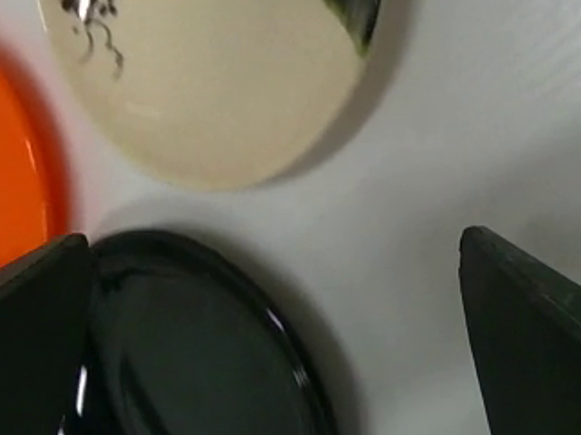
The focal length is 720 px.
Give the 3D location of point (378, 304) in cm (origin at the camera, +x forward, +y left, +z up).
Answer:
(23.1, -2.8, -2.7)

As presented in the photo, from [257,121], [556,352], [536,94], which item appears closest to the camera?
[556,352]

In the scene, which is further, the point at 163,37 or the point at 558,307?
the point at 163,37

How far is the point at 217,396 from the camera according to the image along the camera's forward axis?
278 mm

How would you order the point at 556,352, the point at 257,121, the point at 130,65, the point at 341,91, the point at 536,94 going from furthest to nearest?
the point at 130,65
the point at 257,121
the point at 341,91
the point at 536,94
the point at 556,352

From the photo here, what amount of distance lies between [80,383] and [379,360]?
148 mm

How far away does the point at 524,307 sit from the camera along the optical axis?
0.105m

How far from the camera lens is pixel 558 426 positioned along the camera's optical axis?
94 millimetres

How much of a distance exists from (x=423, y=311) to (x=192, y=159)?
0.100 m

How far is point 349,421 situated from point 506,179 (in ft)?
0.342

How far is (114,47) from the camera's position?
27.7 cm

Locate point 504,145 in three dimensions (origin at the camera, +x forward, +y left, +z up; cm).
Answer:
(19.4, -5.9, 2.0)

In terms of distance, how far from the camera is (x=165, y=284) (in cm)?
27.5

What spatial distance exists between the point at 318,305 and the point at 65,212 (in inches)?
5.29

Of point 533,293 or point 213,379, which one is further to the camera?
point 213,379

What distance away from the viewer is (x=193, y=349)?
28.0 centimetres

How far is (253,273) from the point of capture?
0.260m

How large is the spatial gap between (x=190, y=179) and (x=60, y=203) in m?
0.089

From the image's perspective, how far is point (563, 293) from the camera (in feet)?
0.338

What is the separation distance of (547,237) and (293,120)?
87 millimetres

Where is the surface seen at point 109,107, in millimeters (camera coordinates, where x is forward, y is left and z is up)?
(284, 73, 44)

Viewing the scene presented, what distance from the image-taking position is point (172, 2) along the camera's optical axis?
25.4cm

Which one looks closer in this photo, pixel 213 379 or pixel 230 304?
pixel 230 304
